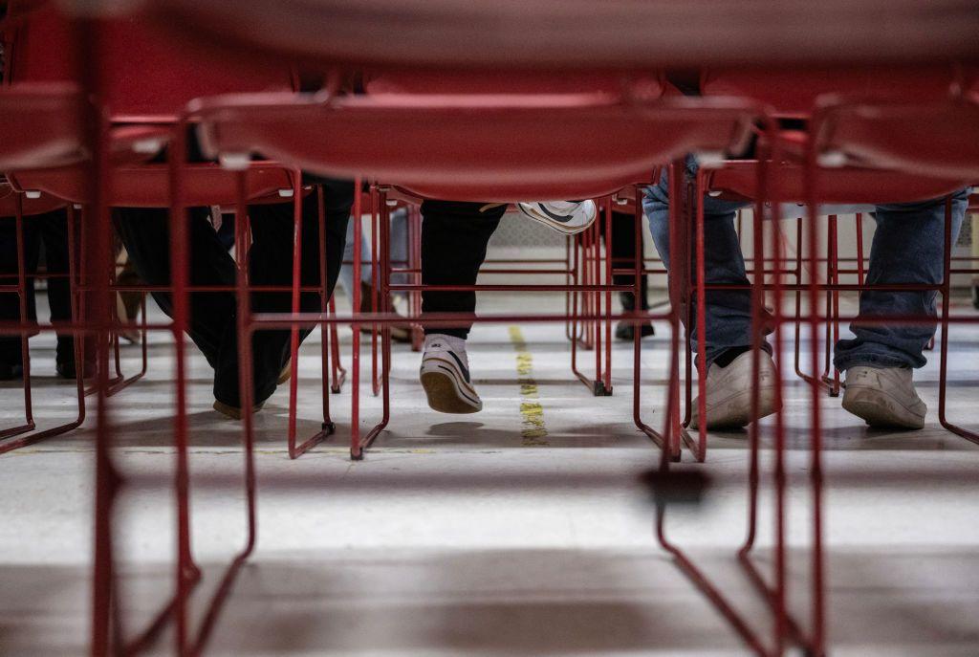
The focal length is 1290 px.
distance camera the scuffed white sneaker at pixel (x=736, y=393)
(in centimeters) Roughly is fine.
192 centimeters
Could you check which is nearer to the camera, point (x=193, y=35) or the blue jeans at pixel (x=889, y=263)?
point (x=193, y=35)
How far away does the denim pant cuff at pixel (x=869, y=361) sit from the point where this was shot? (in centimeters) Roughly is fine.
196 centimeters
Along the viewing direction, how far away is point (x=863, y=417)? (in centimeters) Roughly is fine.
197 centimeters
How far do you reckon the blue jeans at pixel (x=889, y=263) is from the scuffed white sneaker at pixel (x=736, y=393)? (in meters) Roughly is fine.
0.32 meters
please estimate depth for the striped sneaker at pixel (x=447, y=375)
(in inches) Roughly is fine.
76 inches
